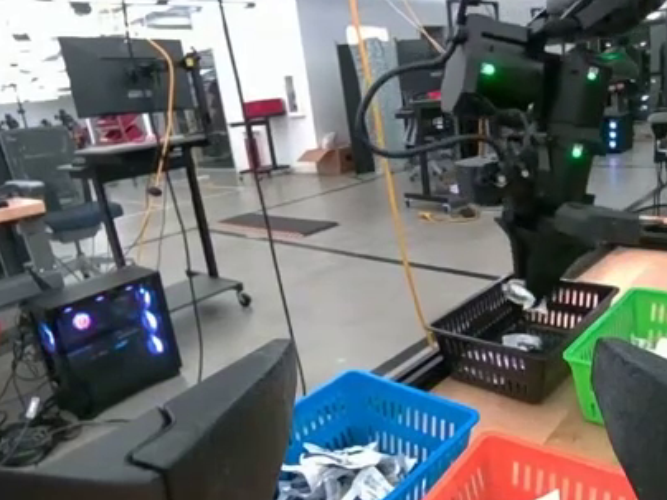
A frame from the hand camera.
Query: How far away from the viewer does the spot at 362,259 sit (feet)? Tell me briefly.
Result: Maybe 10.3 feet.
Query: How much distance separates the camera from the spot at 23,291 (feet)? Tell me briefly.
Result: Depth: 6.9 feet.
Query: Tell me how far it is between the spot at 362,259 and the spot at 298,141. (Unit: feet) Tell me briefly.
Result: Around 8.5 feet.
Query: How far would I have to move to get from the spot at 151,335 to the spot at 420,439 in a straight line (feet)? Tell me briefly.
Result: Straight line: 6.5 feet.
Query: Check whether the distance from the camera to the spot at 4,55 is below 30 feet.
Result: yes
